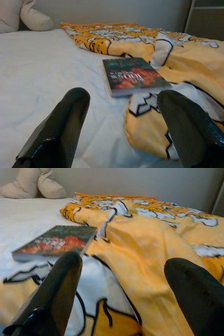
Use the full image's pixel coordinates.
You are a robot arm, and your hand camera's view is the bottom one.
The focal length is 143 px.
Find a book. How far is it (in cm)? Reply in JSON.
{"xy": [56, 242], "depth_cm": 34.3}
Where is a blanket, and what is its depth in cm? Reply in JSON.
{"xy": [147, 248], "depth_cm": 26.1}
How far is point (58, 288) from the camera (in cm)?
6.3
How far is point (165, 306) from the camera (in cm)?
21.4
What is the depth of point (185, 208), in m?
0.84
